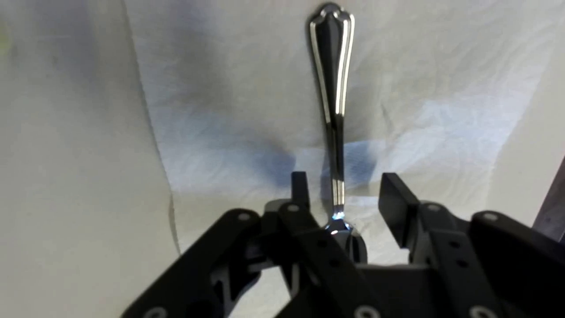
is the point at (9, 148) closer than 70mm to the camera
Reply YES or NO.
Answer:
NO.
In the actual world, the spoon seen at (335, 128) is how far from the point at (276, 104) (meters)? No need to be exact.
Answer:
0.03m.
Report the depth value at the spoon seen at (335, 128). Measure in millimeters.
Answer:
159mm.
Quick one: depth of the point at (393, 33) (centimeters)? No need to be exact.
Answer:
14cm.
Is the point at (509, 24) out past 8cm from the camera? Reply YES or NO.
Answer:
YES.
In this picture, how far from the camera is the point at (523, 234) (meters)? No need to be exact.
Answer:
0.11m.
